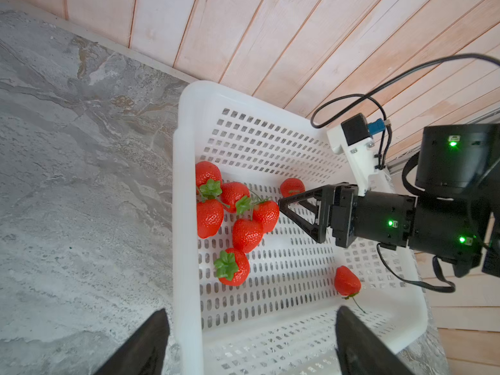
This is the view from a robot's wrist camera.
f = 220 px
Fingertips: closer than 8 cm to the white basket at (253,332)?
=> Nope.
